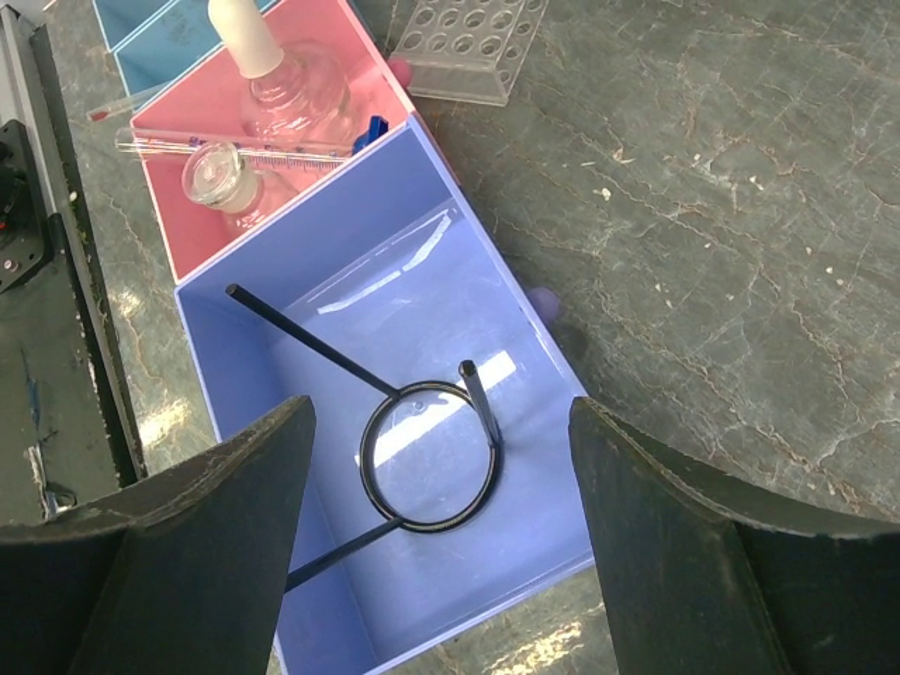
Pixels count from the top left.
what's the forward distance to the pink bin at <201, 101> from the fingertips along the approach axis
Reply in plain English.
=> Measured along the approach axis, the fingertips are short of the pink bin at <201, 101> by 11.5 inches.
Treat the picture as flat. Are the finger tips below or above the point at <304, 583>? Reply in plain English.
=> The finger tips appear above the point at <304, 583> in the picture.
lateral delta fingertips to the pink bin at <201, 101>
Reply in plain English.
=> For the fingers to line up with the pink bin at <201, 101>, the hand should shift 6.6 inches to the left.
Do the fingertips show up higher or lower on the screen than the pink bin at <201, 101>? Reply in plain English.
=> The fingertips are lower in the image.
